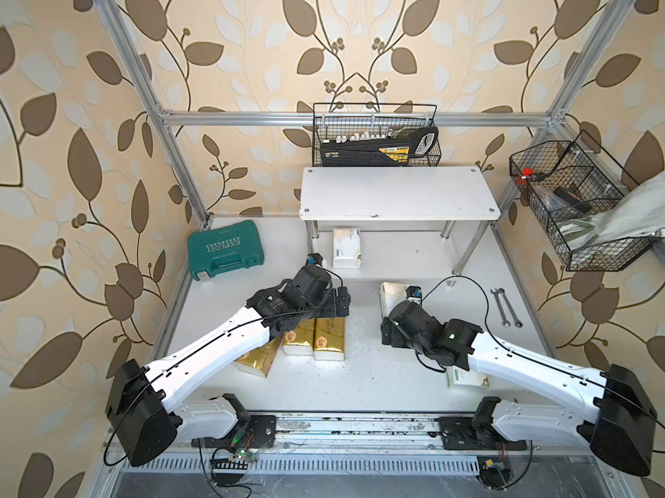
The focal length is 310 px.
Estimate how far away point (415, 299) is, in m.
0.73
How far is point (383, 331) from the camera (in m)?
0.74
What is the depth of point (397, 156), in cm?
84.8
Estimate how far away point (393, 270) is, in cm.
98.9
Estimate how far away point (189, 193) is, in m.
1.15
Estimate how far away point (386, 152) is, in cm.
83.5
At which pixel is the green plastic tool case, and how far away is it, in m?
(236, 246), 1.069 m
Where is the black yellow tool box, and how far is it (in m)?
(391, 148), 0.824 m
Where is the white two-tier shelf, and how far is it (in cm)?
(400, 192), 80.5 cm
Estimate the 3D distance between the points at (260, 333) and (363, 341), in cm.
48.1
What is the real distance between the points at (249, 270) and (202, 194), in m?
0.39
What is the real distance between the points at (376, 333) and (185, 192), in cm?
85.2
